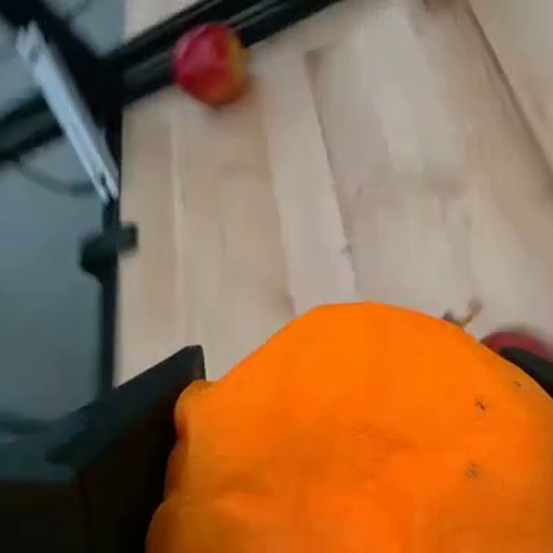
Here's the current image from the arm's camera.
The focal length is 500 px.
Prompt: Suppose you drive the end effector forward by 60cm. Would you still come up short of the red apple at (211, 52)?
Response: no

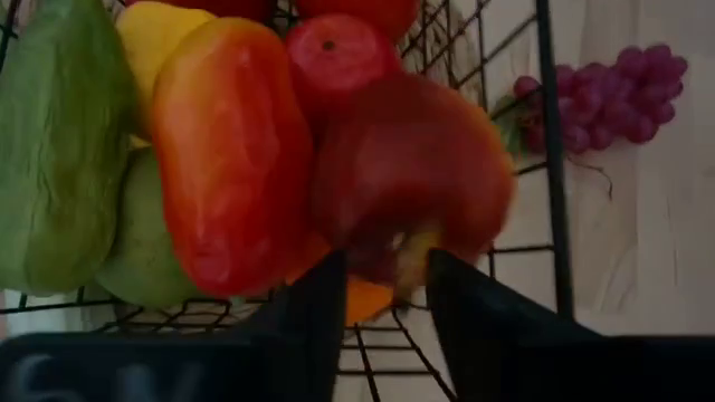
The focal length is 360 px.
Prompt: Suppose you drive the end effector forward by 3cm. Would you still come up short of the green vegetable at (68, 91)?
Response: yes

